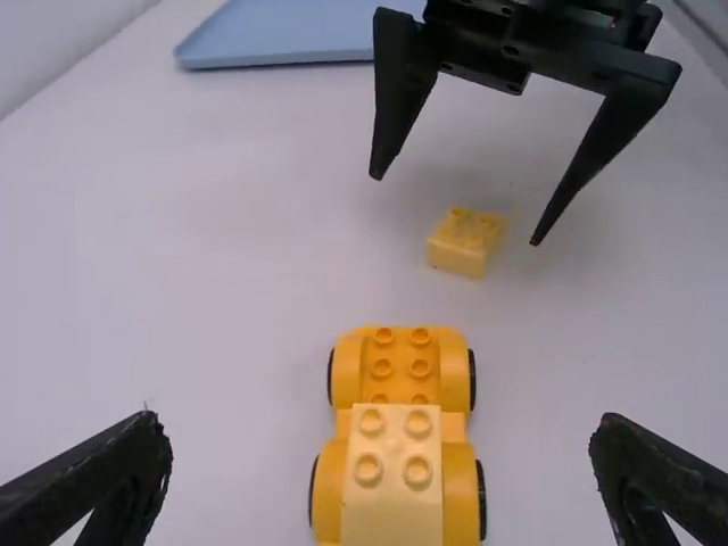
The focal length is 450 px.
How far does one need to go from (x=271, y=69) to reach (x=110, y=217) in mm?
239

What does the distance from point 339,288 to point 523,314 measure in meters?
0.099

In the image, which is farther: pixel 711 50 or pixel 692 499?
pixel 711 50

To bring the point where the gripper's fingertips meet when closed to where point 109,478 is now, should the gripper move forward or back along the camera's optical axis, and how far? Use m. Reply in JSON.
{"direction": "back", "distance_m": 0.019}

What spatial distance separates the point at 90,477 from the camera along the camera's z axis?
71mm

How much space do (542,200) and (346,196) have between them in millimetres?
129

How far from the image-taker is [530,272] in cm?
24.5

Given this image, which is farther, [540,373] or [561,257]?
[561,257]

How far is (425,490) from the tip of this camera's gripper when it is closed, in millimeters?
59

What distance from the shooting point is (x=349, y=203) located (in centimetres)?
30.0

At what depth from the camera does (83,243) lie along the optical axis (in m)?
0.297

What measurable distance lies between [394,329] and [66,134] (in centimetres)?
39.0

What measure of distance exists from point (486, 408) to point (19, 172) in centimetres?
41.5

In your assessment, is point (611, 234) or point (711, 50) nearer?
point (611, 234)

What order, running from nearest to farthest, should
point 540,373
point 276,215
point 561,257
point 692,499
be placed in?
point 692,499
point 540,373
point 561,257
point 276,215

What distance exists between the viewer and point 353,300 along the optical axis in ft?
0.797

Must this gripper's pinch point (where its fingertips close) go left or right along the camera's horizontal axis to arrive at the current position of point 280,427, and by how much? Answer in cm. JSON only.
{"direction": "left", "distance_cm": 4.2}

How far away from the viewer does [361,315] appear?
0.236m

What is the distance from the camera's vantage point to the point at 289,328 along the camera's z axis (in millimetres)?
235

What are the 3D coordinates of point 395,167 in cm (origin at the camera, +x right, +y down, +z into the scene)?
(1.6, -8.0, 32.3)

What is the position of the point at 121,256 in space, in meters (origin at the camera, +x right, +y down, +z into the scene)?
(-0.164, -0.013, 0.285)

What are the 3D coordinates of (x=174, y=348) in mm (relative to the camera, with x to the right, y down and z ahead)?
(-105, 37, 232)

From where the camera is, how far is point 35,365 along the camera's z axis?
0.233 meters

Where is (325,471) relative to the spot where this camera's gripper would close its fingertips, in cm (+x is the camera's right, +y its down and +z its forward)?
(-1.7, 3.2, 5.8)

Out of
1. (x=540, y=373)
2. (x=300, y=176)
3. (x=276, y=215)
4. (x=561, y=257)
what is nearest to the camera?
(x=540, y=373)

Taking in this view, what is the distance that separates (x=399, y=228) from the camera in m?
0.279

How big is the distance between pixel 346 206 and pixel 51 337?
0.188m
